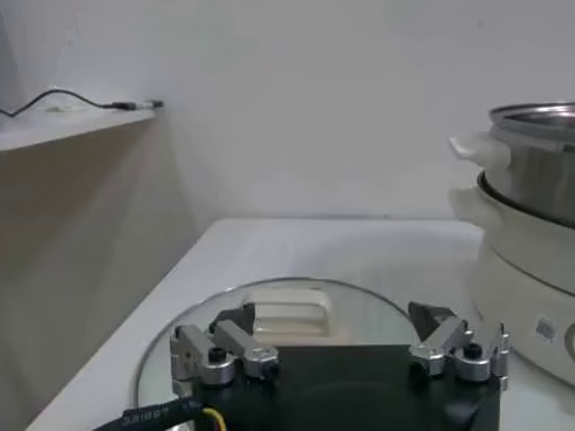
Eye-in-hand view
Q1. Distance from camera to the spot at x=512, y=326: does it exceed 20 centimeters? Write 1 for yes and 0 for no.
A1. 1

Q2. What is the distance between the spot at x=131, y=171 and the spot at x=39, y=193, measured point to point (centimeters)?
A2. 21.7 centimeters

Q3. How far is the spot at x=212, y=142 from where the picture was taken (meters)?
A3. 0.718 meters

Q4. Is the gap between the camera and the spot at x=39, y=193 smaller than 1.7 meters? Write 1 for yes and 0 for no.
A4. 1

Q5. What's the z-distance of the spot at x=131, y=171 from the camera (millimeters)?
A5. 765 millimeters

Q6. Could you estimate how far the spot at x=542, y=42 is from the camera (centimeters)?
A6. 56.7 centimeters

